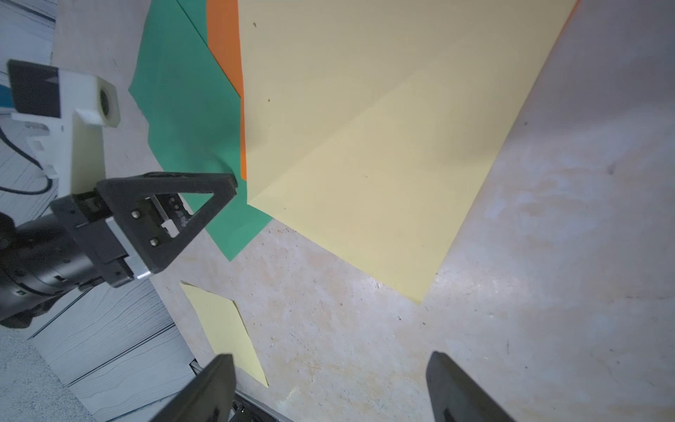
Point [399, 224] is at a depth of 17.3 centimetres.
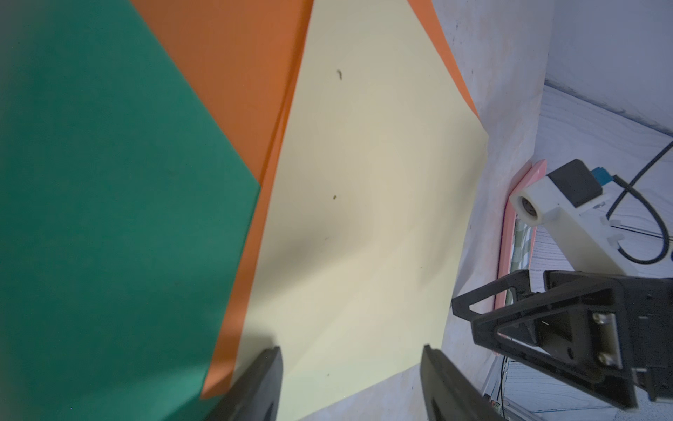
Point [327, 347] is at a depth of 11.2 centimetres.
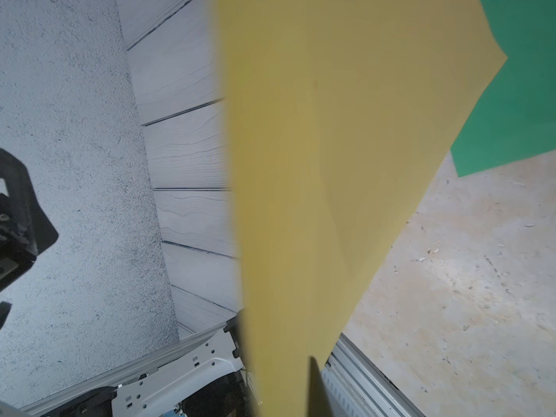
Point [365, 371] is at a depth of 40.6 centimetres.
